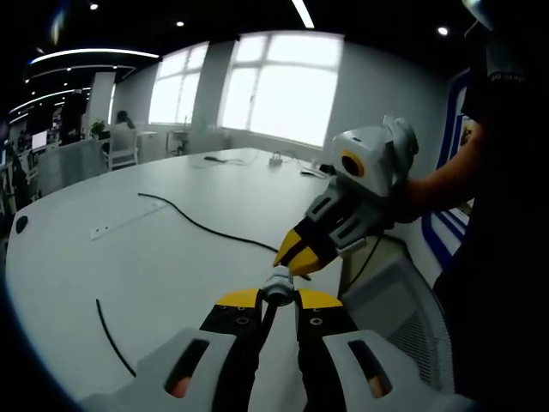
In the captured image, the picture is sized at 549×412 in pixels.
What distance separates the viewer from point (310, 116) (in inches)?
89.96

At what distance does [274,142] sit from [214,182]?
6.351ft

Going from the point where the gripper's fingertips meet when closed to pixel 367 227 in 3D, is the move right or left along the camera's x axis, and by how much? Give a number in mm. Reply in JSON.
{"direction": "right", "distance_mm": 88}

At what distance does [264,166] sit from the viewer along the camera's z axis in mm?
1338

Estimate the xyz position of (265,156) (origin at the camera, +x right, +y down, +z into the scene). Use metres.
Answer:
(-0.120, -0.516, 1.765)

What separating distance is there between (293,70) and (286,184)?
220.7 cm

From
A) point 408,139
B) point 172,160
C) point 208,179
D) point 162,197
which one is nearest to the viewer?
point 408,139

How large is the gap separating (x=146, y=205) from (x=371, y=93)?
2590 mm

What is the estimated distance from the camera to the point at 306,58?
198.3cm

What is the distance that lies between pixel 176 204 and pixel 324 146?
2.157 m

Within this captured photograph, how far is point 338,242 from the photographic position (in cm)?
17.5

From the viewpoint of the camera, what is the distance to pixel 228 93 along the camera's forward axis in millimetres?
2640

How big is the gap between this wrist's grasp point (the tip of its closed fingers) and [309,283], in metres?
0.289

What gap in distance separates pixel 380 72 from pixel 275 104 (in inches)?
64.22

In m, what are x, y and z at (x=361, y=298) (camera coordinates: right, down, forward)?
(0.165, 0.176, 0.297)

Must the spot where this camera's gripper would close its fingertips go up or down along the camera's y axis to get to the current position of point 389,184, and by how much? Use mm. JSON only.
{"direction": "up", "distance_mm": 80}

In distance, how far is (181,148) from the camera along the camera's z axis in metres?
2.870

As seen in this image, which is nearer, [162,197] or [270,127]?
[162,197]

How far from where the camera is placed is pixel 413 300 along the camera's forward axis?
0.627ft

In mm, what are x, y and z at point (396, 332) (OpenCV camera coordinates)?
(181, 189, 182)

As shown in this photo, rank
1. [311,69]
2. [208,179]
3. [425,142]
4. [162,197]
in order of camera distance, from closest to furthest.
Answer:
[162,197] < [208,179] < [425,142] < [311,69]

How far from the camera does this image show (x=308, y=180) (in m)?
1.218

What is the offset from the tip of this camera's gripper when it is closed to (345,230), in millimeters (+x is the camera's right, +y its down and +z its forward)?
(67, -35, 64)

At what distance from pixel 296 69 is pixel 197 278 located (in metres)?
2.859

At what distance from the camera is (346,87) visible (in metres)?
1.902

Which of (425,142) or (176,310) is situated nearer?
(176,310)

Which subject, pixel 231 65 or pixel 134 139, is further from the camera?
pixel 231 65
